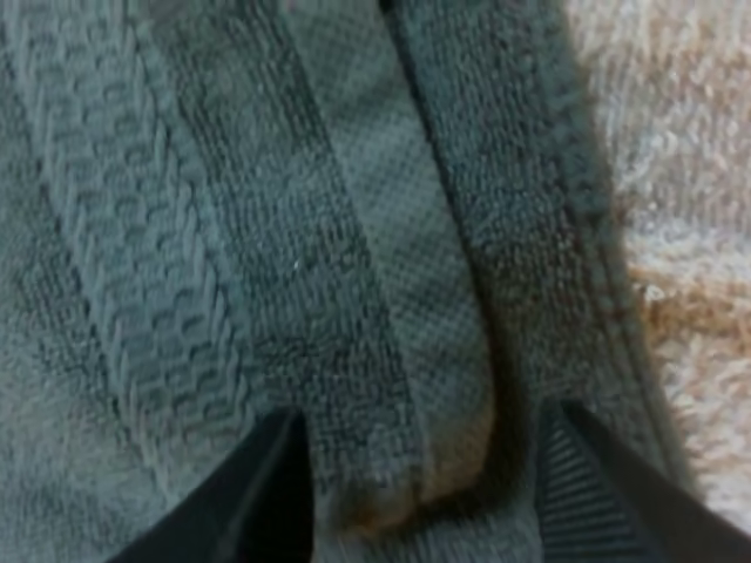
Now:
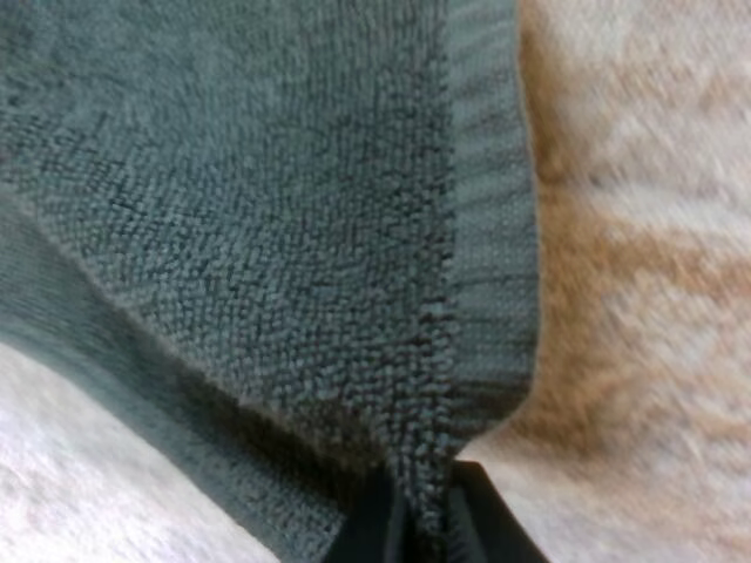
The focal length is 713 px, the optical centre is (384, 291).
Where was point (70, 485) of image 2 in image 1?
out of view
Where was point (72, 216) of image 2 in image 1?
out of view
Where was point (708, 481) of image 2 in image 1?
out of view
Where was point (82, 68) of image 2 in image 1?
out of view
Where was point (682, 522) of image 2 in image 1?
out of view
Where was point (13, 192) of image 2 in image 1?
out of view
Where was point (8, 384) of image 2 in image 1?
out of view
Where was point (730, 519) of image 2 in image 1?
out of view
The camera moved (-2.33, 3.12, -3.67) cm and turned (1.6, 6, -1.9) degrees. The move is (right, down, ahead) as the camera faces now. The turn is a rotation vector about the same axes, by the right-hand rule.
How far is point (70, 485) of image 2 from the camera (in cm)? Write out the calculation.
In image 1: out of view, so can't triangulate
Depth by eye ≈ 20.7 cm
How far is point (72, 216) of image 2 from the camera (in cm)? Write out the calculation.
In image 1: out of view, so can't triangulate
Depth by eye ≈ 16.4 cm
